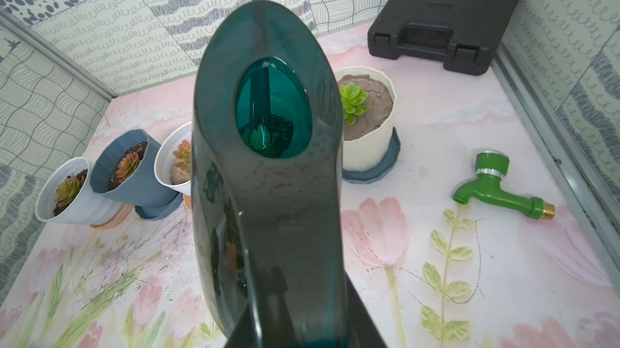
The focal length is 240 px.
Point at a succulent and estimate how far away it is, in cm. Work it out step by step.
Pixel: (353, 101)
Endpoints: (352, 82), (357, 116)
Size in the image = √((357 − 352)² + (116 − 82)²) = 34 px
Real size ≈ 5.2 cm
Depth = focal length × real size / size in the image = 240 × 5.2 / 34 = 36.7 cm
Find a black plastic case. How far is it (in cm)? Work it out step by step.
Pixel: (444, 23)
Endpoints: (384, 6), (505, 30)
Size in the image = √((505 − 384)² + (30 − 6)²) = 123 px
Real size ≈ 23.1 cm
Depth = focal length × real size / size in the image = 240 × 23.1 / 123 = 45.1 cm
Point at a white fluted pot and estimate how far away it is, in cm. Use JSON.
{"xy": [369, 146], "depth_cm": 34.2}
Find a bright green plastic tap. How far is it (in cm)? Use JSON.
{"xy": [496, 187], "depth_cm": 33.4}
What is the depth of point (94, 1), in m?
0.63
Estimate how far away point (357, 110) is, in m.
0.35
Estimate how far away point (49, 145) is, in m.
0.72
